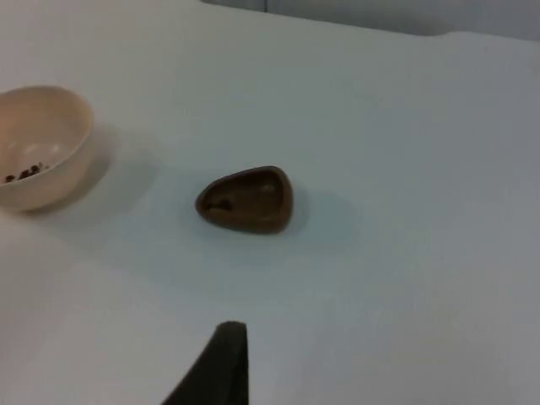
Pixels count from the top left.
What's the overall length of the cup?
95 mm.
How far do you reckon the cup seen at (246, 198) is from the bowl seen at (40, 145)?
248 mm.
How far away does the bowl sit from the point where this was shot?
576 mm.
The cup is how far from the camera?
512 mm.
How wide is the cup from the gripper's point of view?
64 mm.
